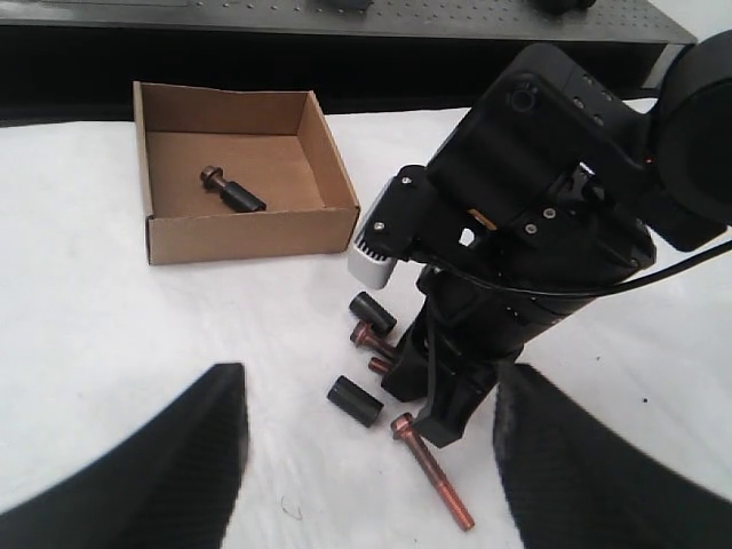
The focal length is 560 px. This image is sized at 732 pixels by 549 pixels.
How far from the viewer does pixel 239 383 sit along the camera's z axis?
11.0 centimetres

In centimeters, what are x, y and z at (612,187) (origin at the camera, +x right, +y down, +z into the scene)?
(9.9, -2.6, 23.0)

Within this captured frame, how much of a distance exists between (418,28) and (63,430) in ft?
1.739

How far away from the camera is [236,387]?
4.23 inches

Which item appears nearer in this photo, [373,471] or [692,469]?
[373,471]

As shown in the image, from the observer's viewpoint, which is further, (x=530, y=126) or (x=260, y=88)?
(x=260, y=88)

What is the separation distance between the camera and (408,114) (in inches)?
24.59

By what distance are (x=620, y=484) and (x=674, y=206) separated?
0.590 ft

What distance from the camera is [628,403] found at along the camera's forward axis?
0.433m

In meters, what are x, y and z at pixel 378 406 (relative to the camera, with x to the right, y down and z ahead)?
(0.007, 0.100, 0.360)

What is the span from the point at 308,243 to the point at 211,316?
0.305 ft

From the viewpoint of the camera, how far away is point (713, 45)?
20.9cm

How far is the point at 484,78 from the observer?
0.720m

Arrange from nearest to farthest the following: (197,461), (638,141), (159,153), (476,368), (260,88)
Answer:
(197,461) < (638,141) < (476,368) < (159,153) < (260,88)

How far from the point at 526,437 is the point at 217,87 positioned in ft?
1.792

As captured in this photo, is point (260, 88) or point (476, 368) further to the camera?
point (260, 88)

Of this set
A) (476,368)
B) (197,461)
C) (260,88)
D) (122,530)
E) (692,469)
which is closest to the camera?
(122,530)

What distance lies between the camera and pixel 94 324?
1.204 feet

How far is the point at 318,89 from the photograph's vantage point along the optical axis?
2.061 feet

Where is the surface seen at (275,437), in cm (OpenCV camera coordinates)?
(-5.6, 11.5, 34.7)

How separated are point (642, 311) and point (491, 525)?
0.259m

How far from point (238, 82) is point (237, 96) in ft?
0.330

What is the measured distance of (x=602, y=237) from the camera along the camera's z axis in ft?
0.791
